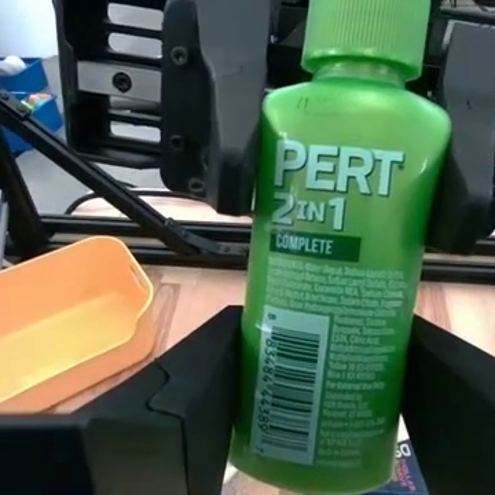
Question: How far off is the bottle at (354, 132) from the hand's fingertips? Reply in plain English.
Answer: Right now, the bottle at (354, 132) is 2.0 inches from the gripper tips.

